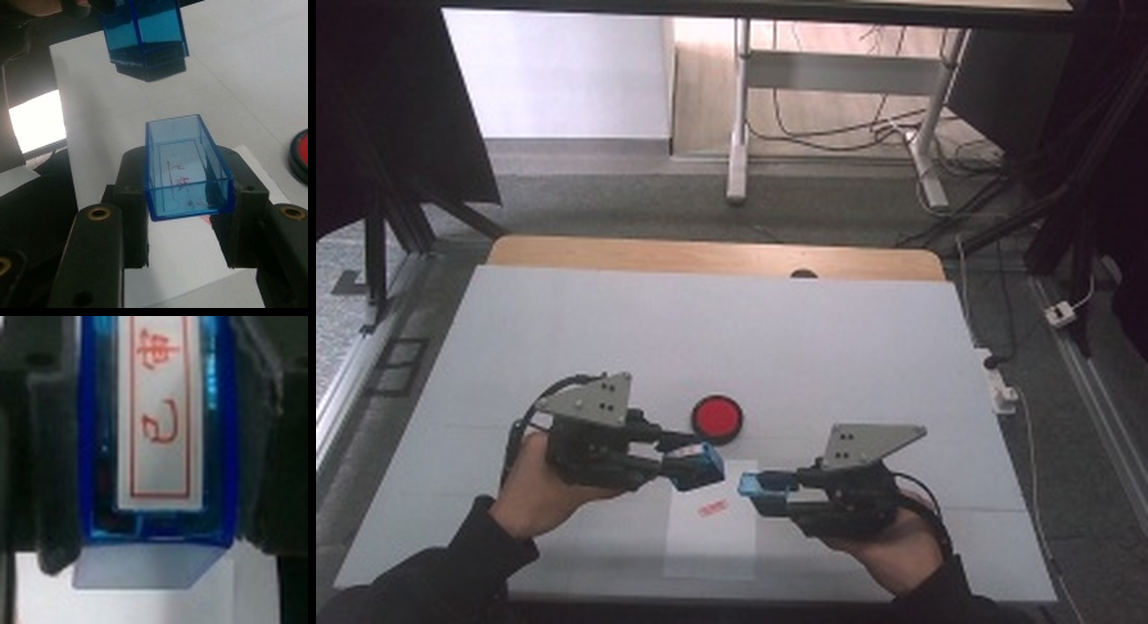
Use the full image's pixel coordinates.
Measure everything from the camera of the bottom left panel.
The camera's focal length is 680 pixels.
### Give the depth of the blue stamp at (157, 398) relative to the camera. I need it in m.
0.10m

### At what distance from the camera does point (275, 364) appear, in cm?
9cm

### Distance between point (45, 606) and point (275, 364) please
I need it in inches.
8in

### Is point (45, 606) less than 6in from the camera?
nope

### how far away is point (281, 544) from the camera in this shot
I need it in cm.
10cm

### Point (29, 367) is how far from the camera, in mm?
83mm

